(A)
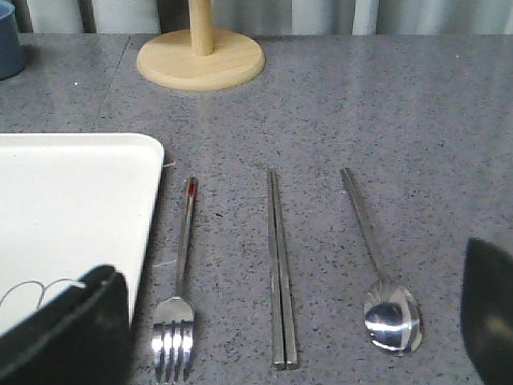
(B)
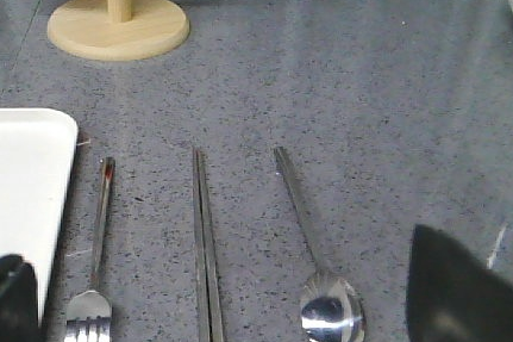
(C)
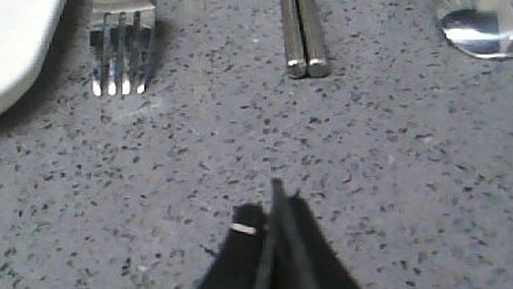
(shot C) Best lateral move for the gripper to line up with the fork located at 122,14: left.
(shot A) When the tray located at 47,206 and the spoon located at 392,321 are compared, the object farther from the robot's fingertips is the tray.
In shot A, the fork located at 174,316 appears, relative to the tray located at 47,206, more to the right.
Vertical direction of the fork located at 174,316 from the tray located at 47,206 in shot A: down
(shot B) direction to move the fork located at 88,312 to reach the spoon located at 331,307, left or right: right
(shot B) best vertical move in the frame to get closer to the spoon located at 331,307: down
